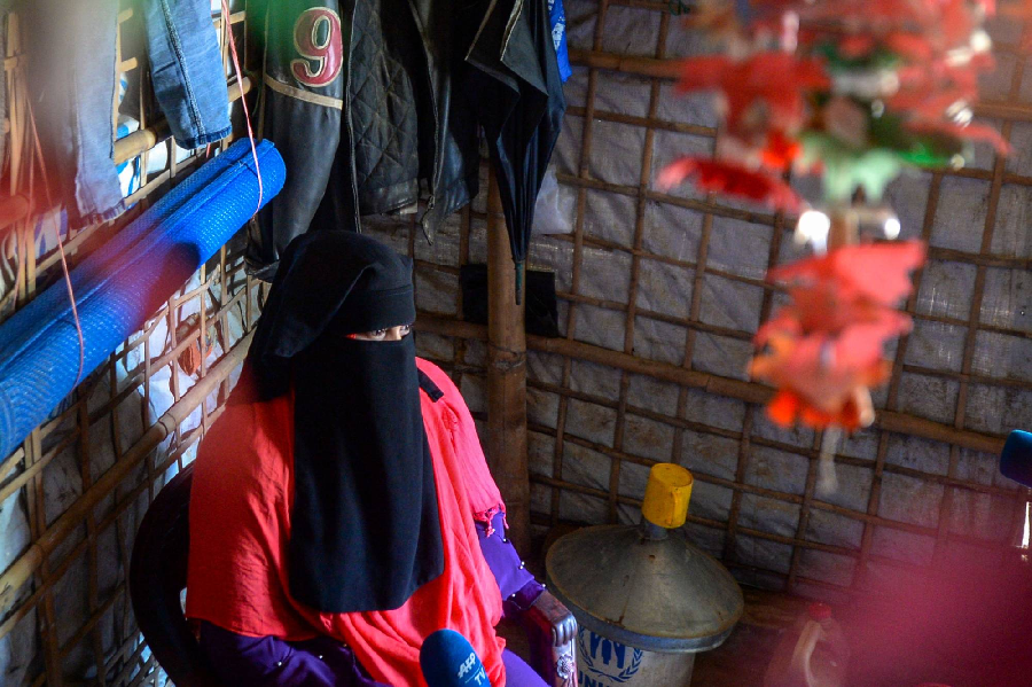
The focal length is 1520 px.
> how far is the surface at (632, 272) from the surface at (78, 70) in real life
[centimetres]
159.8 cm.
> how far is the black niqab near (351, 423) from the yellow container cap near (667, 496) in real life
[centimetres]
91.6 cm.
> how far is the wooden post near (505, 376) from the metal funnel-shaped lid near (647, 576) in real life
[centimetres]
61.0 cm.
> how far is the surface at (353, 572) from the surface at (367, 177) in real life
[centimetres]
82.1 cm.
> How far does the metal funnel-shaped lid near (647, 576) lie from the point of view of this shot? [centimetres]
305.5 cm.
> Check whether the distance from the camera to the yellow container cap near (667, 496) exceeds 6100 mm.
No.
